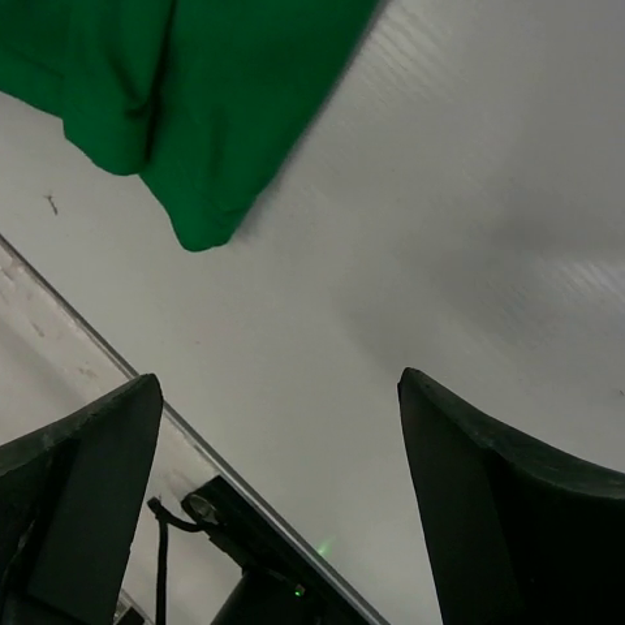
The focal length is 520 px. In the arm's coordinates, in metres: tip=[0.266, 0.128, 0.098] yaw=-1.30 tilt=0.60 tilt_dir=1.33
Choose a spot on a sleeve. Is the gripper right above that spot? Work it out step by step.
Sleeve: pixel (115, 35)
Spot straight below the gripper: (382, 273)
Gap right in the picture ≈ -0.099 m
Gap up in the picture ≈ 0.081 m
Picture right, in the arm's axes = (cos(yaw), sin(yaw)) = (cos(-1.30), sin(-1.30)) = (0.267, -0.964)
Picture up, in the arm's axes = (-sin(yaw), cos(yaw)) = (0.964, 0.267)
Move = gap right × picture right + gap up × picture up = -0.099 × (0.267, -0.964) + 0.081 × (0.964, 0.267) = (0.052, 0.117) m
Goal = tip + move = (0.266, 0.128) + (0.052, 0.117) = (0.318, 0.245) m
Length of the move = √(0.052² + 0.117²) = 0.128 m
Lined up (within 0.02 m)? 0.128 ≥ 0.02, so no
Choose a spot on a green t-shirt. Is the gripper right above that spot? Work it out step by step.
Green t-shirt: pixel (193, 97)
Spot straight below the gripper: (382, 273)
Gap right in the picture ≈ -0.076 m
Gap up in the picture ≈ 0.060 m
Picture right, in the arm's axes = (cos(yaw), sin(yaw)) = (cos(-1.30), sin(-1.30)) = (0.267, -0.964)
Picture up, in the arm's axes = (-sin(yaw), cos(yaw)) = (0.964, 0.267)
Move = gap right × picture right + gap up × picture up = -0.076 × (0.267, -0.964) + 0.060 × (0.964, 0.267) = (0.038, 0.089) m
Goal = tip + move = (0.266, 0.128) + (0.038, 0.089) = (0.304, 0.217) m
Length of the move = √(0.038² + 0.089²) = 0.097 m
Lined up (within 0.02 m)? 0.097 ≥ 0.02, so no
